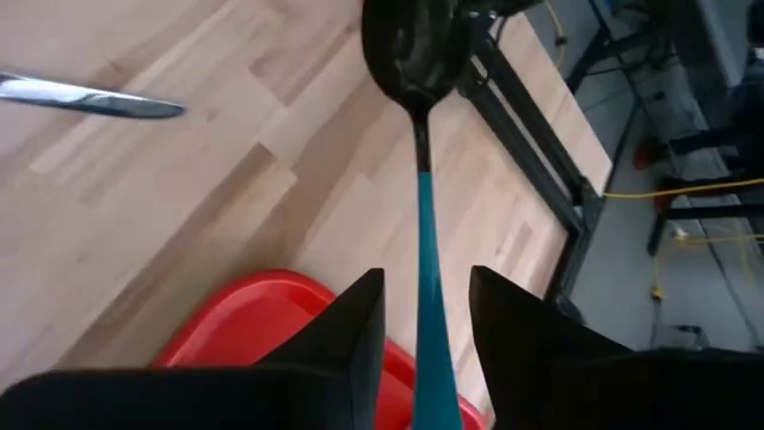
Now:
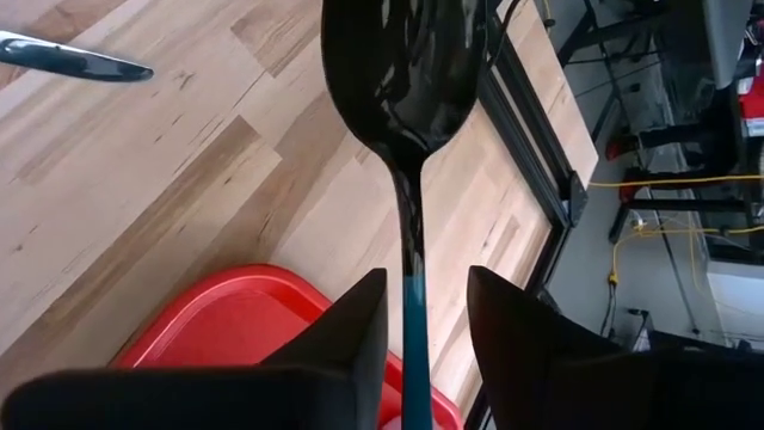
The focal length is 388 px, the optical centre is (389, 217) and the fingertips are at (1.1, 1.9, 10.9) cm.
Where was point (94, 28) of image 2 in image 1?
[139, 77]
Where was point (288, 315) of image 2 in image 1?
[305, 317]
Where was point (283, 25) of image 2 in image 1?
[294, 61]
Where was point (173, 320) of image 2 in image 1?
[203, 322]
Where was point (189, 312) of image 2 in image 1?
[217, 314]
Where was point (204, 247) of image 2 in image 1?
[231, 257]
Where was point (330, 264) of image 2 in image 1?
[345, 270]
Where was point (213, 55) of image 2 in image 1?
[234, 92]
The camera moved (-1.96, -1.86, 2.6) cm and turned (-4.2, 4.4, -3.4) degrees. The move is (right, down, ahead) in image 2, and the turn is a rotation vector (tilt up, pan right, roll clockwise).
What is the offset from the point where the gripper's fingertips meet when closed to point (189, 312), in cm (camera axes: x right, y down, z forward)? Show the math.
Same point in image 1: (217, 314)
Lens distortion: small
Without the rotation = (217, 314) rotated by (4.2, -4.4, 3.4) degrees = (178, 276)
Shift in y = 276 - 312 = -36 px
Pixels from centre = 276 - 217 = 59 px
Depth = (focal length · move down - pixels from centre · move ahead) / shift = (388 · (-1.86) - 59 · 2.6) / (-36) = (-721.68 - 153.4) / (-36) = -875.08 / (-36) = 24.3 cm
Right of the camera ≈ -12.7 cm
Down from the camera ≈ 6.0 cm
Offset = (right, down, depth) - fingertips = (-12.7, 6.0, 24.3) - (1.1, 1.9, 10.9) = (-13.8, 4.1, 13.4) cm
If I closed now, would that point be between the fingertips? no
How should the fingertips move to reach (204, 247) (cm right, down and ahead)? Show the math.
Same point in image 1: (231, 257)
Lens distortion: small
Without the rotation = (231, 257) rotated by (4.2, -4.4, 3.4) degrees = (194, 219)
Shift in y = 219 - 247 = -28 px
Pixels from centre = 219 - 217 = 2 px
Depth = (focal length · move down - pixels from centre · move ahead) / shift = (388 · (-1.86) - 2 · 2.6) / (-28) = (-721.68 - 5.2) / (-28) = -726.88 / (-28) = 26.0 cm
Right of the camera = (x - centre x) · depth / focal length = (204 - 389) · 26.0 / 388 = -12.4 cm
Down from the camera = (y - centre y) · depth / focal length = (247 - 217) · 26.0 / 388 = 2.0 cm
Offset = (right, down, depth) - fingertips = (-12.4, 2.0, 26.0) - (1.1, 1.9, 10.9) = (-13.5, 0.1, 15.1) cm
If I closed now, would that point be between the fingertips? no
